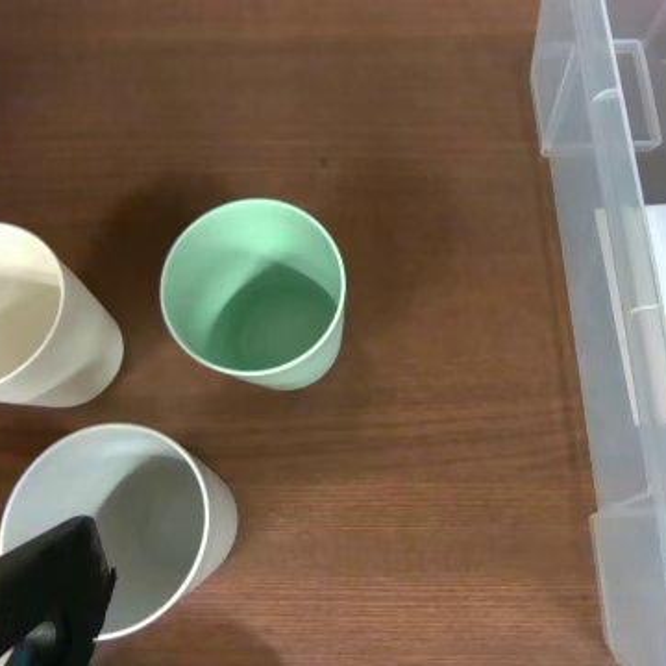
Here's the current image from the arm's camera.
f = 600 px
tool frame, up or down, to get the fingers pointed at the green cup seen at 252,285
down
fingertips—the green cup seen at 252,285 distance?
around 9.5 inches
